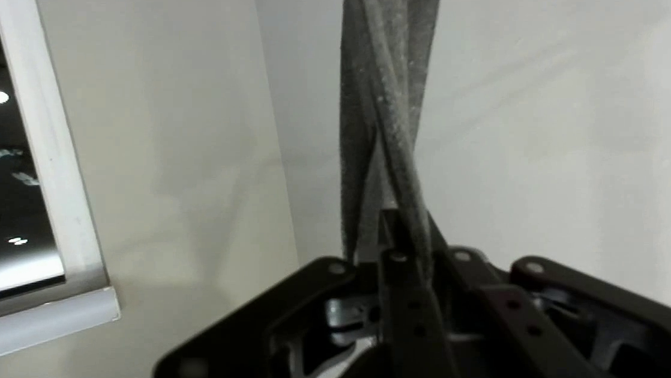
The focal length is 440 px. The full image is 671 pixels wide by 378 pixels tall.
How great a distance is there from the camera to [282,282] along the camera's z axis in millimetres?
116

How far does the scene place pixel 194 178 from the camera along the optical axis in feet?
4.267

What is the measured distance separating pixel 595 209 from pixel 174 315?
1.134m

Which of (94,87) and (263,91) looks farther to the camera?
(263,91)

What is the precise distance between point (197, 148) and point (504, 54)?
2.971ft

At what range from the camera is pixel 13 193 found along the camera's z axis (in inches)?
44.66

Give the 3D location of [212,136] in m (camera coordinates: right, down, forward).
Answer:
(-0.369, -0.157, 1.324)

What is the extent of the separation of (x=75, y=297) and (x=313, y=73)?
860mm

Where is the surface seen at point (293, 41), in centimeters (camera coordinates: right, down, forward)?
(-11.7, -40.7, 122.7)

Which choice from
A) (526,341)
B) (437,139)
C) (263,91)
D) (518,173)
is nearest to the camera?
(526,341)

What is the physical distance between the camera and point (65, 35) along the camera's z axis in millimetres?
1117

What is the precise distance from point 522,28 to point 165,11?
97.1cm

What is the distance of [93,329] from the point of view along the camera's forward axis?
1.186 meters

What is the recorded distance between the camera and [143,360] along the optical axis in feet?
4.142

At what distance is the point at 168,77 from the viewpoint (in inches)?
49.18

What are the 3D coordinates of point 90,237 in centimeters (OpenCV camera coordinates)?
(-66.1, 13.2, 117.9)

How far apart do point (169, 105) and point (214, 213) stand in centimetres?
33.8

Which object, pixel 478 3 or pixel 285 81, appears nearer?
pixel 478 3

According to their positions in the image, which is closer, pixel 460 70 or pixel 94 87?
pixel 460 70

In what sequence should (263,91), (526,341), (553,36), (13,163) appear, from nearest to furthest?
(526,341) → (553,36) → (13,163) → (263,91)

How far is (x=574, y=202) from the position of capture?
25.97 inches

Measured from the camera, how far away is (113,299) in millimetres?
1184

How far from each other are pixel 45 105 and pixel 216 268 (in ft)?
2.078
